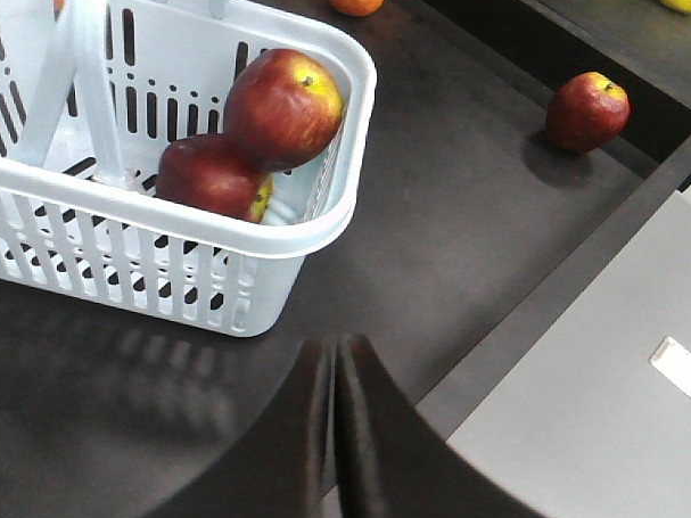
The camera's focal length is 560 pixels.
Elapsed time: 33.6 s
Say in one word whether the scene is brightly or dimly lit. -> Brightly
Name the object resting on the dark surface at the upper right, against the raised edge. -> A red apple
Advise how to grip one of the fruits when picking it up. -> Gently, around its widest part
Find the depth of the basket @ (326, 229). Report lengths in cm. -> 28.0
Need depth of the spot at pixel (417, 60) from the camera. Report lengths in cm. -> 66.3
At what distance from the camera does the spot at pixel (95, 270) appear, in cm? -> 33.5
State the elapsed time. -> 33.6 s
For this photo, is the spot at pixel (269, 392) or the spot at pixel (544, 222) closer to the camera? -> spot at pixel (269, 392)
